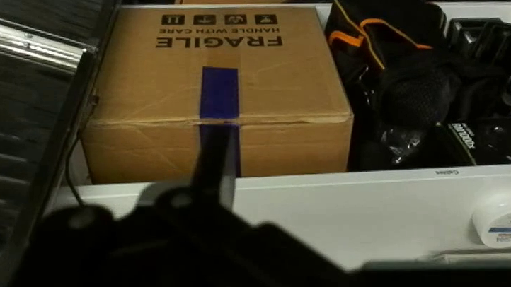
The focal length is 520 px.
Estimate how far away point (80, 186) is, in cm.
53.8
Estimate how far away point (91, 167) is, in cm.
60.2
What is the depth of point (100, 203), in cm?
53.4
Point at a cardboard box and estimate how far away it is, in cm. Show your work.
Pixel: (205, 66)
Opposite edges: (99, 96), (341, 85)
Size in pixels = √((341 - 99)² + (96 - 85)²) = 242 px
Physical size ≈ 29.4 cm
Depth = focal length × physical size / size in pixels = 520 × 29.4 / 242 = 63.2 cm
